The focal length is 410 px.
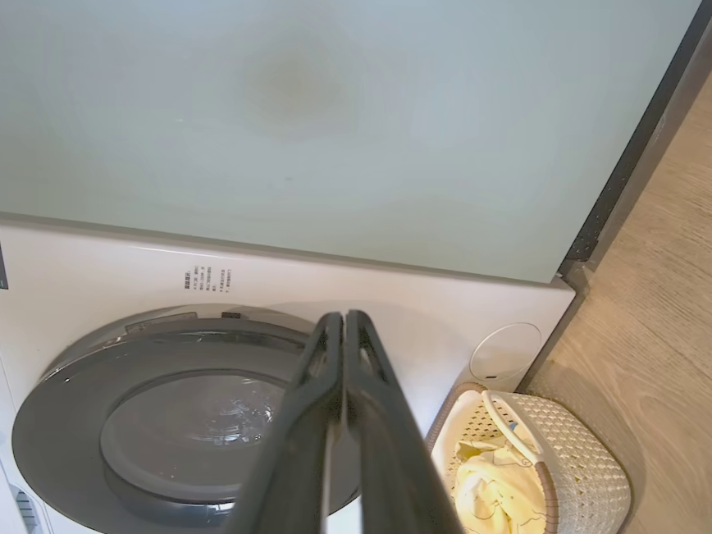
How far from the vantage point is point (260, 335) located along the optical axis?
0.428 metres

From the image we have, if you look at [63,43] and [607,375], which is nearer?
[63,43]

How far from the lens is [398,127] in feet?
1.254

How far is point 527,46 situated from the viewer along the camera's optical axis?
0.371 meters

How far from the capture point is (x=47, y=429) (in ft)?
1.497

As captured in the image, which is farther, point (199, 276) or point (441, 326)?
point (441, 326)

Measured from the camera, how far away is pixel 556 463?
436mm

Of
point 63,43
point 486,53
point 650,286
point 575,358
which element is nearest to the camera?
point 63,43

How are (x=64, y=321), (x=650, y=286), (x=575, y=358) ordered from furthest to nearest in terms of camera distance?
(x=575, y=358) → (x=650, y=286) → (x=64, y=321)

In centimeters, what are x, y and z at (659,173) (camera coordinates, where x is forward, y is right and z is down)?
(49.3, 37.5, -11.5)

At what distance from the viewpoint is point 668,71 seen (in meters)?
0.417

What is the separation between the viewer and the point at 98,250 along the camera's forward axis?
0.378m

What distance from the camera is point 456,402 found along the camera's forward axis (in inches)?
23.35

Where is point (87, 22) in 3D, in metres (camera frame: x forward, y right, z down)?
(0.290, -0.201, -0.184)

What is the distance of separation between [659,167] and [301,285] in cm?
46.1

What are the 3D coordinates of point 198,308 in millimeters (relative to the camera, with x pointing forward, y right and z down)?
(436, -174, 47)

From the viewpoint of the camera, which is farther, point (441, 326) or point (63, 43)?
point (441, 326)

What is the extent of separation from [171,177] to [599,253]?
53.9cm

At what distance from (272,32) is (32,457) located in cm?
55.6

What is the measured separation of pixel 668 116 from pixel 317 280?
44.0cm

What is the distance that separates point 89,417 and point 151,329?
0.603 feet

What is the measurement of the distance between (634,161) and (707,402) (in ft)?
0.900

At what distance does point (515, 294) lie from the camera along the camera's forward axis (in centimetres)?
52.6
